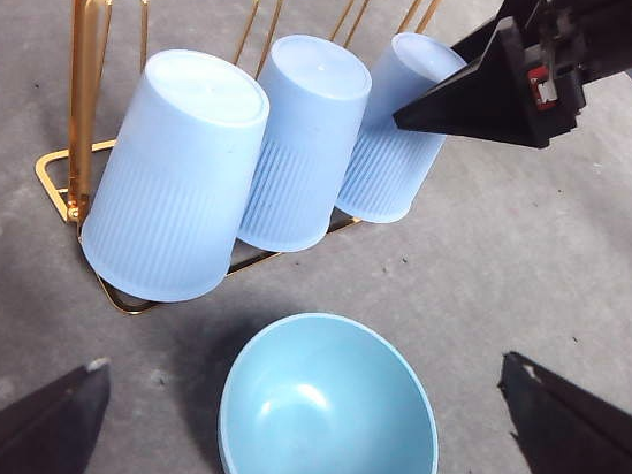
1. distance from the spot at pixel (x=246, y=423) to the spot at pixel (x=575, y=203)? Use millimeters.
The distance from the spot at pixel (x=246, y=423) to the spot at pixel (x=575, y=203) is 448 mm.
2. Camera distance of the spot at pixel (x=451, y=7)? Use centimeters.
In this image, the depth of the spot at pixel (x=451, y=7) is roughly 72.8 cm.
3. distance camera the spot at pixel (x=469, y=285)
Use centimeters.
The spot at pixel (x=469, y=285) is at a depth of 43.9 cm.
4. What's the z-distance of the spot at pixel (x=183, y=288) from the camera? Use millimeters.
From where the picture was taken, the spot at pixel (x=183, y=288) is about 273 mm away.
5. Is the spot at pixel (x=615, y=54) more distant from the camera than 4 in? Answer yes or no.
yes
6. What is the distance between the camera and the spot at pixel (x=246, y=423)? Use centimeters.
Measured from the camera, the spot at pixel (x=246, y=423) is 28.7 cm away.
